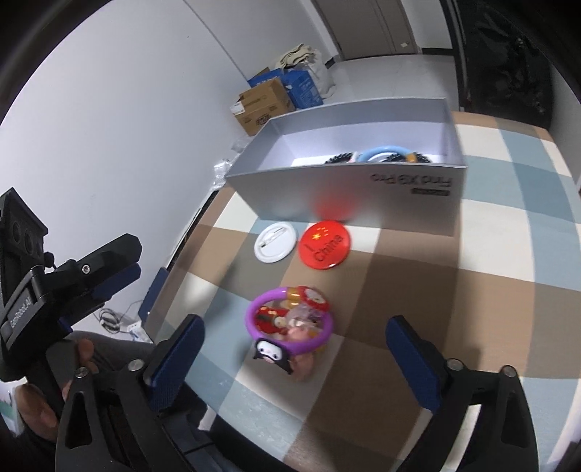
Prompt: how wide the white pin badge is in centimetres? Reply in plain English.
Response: Around 4 cm across.

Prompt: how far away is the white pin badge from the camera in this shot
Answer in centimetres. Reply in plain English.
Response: The white pin badge sits about 20 cm away.

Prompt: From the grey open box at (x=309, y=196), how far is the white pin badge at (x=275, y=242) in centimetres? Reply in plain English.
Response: It comes to 6 cm.

